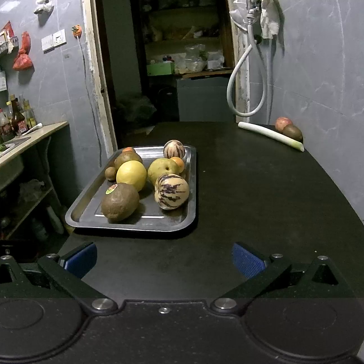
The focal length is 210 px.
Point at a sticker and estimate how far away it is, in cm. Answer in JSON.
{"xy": [111, 189], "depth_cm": 31.2}
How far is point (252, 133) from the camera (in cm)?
60.9
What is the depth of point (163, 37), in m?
1.79
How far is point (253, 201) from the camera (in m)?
0.33
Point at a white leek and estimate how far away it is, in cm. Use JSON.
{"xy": [271, 136], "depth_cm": 55.6}
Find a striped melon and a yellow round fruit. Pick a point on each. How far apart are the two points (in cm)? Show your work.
Striped melon: at (171, 191), depth ≈ 30.2 cm
Yellow round fruit: at (132, 175), depth ≈ 35.3 cm
Difference in the image plane ≈ 7.0 cm
Depth difference = 35.3 − 30.2 = 5.1 cm
Straight-line distance = √(difference in the image plane² + depth difference²) = √(7.0² + 5.1²) = 8.7 cm
